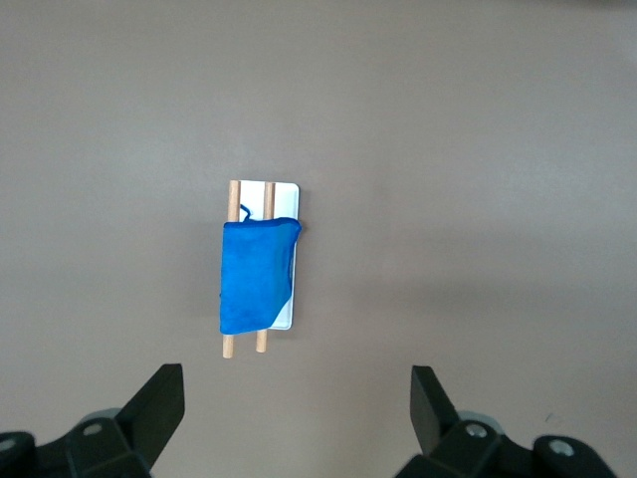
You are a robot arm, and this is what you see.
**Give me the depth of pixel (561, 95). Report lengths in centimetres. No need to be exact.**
Somewhere near 59cm.

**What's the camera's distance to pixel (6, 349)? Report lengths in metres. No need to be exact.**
Depth: 0.67m.

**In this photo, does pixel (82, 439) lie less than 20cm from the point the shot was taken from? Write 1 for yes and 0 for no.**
1

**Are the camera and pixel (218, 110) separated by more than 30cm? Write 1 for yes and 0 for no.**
1

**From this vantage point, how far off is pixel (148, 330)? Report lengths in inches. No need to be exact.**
The camera is 26in from pixel (148, 330).

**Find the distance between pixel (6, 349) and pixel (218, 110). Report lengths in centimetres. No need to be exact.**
roughly 56cm

